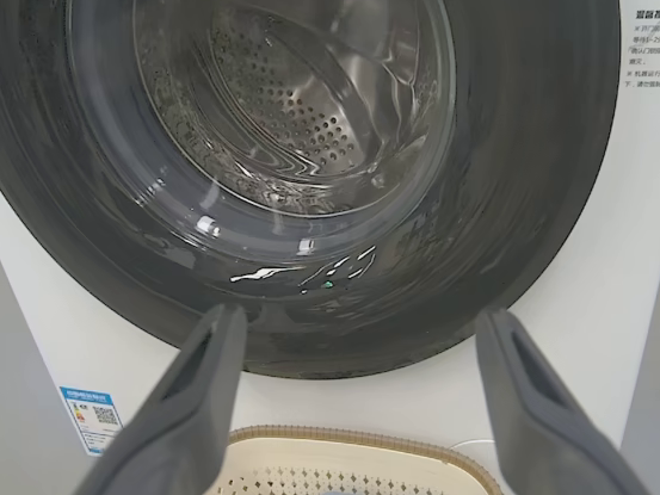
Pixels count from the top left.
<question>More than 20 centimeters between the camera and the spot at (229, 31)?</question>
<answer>Yes.</answer>
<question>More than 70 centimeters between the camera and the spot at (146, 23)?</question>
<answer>No.</answer>
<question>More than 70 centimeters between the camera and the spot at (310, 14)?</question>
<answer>No.</answer>
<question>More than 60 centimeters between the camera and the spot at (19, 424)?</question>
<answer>Yes.</answer>
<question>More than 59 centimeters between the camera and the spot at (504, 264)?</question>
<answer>No.</answer>
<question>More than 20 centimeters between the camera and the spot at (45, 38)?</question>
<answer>Yes.</answer>
